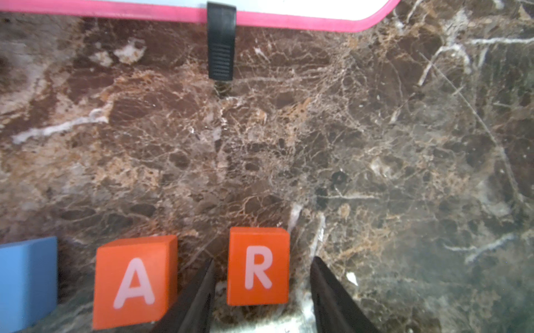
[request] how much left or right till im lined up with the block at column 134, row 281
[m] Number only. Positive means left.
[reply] 0.054
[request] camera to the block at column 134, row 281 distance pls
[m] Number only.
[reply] 0.079
